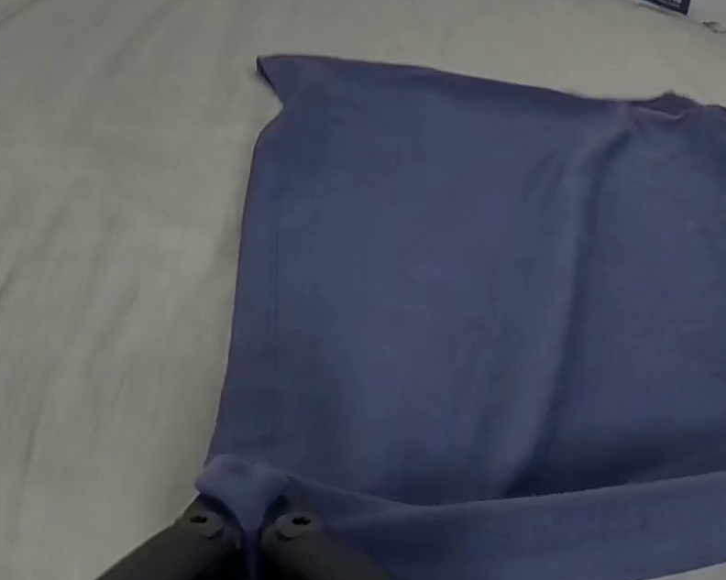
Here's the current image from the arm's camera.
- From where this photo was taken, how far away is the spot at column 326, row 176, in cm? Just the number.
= 31.3
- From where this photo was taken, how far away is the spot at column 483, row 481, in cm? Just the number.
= 20.4
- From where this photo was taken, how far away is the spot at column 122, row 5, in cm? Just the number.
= 52.7
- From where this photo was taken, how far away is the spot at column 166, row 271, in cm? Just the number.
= 26.1
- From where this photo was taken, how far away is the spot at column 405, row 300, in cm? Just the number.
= 26.0
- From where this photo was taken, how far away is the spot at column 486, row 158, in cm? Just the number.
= 34.7
